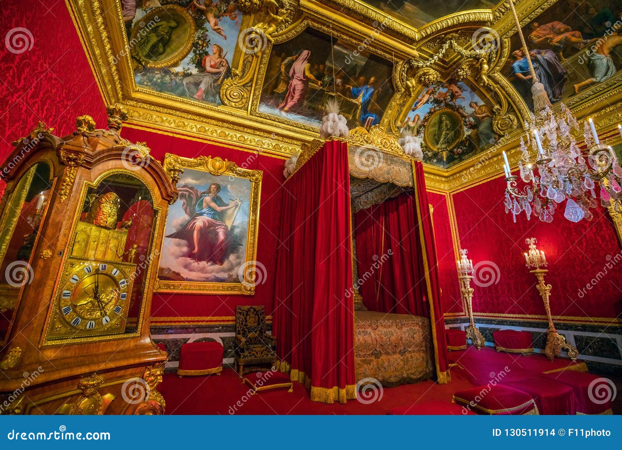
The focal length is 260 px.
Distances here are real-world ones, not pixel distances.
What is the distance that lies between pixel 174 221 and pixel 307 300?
120 inches

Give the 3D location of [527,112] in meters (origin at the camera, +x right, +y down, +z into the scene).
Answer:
(5.16, -2.67, 6.24)

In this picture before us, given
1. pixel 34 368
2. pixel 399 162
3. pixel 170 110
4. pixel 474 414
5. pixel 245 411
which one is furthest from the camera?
pixel 170 110

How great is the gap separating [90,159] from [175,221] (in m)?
3.36

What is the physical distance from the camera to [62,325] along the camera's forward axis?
1742 mm

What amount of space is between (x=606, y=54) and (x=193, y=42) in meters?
7.95

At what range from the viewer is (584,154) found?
5.52 meters

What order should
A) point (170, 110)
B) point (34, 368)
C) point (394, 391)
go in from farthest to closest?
point (170, 110), point (394, 391), point (34, 368)

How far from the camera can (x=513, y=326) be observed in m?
6.46

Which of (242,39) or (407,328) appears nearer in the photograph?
(407,328)

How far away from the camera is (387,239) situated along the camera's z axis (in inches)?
221

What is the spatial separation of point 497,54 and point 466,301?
19.3 ft

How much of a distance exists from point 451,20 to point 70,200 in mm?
6815

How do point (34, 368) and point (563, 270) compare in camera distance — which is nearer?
point (34, 368)

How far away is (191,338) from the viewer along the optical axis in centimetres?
484

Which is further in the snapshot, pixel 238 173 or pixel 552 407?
pixel 238 173

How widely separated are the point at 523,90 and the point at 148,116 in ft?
27.8

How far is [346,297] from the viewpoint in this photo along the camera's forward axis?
3.61 meters

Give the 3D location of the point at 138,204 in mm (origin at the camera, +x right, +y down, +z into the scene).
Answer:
(-1508, -180, 2283)

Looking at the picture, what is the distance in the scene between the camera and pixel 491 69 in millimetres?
6133

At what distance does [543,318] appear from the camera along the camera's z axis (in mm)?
5914

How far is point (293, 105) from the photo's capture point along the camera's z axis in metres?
6.24

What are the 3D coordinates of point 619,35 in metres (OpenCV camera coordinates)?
(5.64, -3.45, 4.78)
